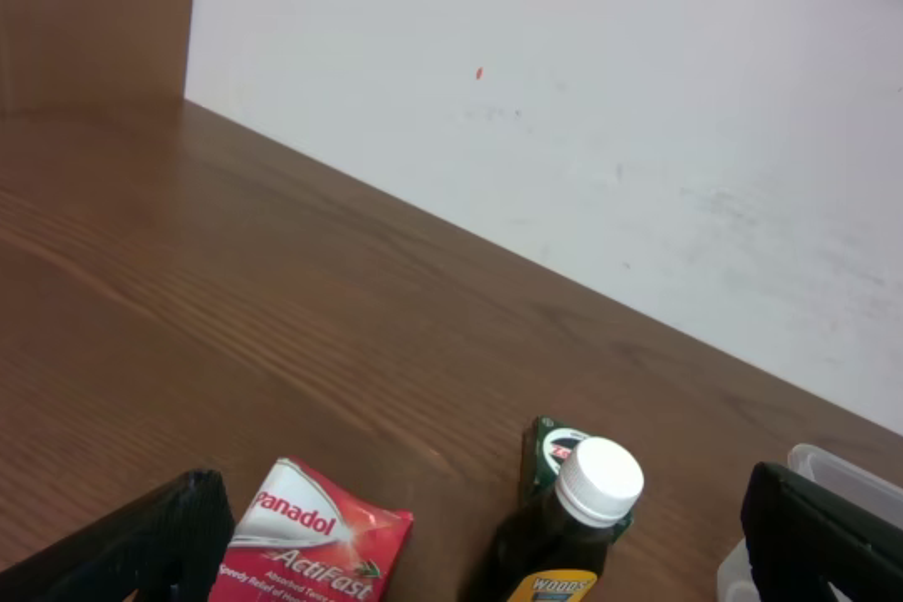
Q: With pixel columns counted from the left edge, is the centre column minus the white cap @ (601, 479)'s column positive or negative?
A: negative
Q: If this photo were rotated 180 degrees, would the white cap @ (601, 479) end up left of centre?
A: yes
